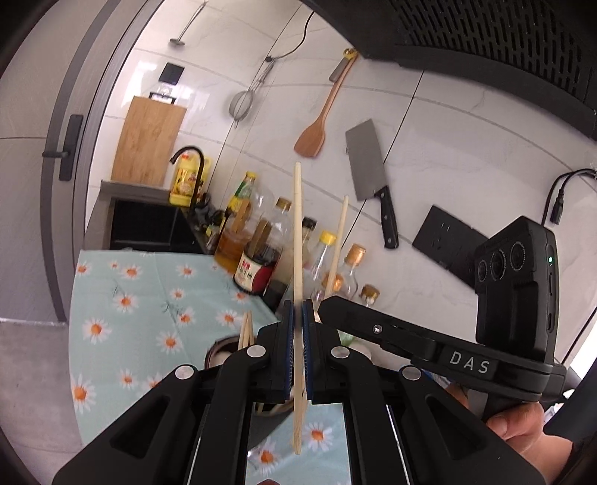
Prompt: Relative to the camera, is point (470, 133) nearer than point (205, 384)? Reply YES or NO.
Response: NO

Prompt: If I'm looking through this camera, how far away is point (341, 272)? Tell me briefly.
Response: 0.441 m or so.

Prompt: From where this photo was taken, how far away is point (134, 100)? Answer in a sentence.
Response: It's about 0.575 m away.

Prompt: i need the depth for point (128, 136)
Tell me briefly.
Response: Depth: 0.640 m.

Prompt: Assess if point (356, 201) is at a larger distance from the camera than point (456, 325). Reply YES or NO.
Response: YES

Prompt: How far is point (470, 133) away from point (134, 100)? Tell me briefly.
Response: Roughly 1.058 m.

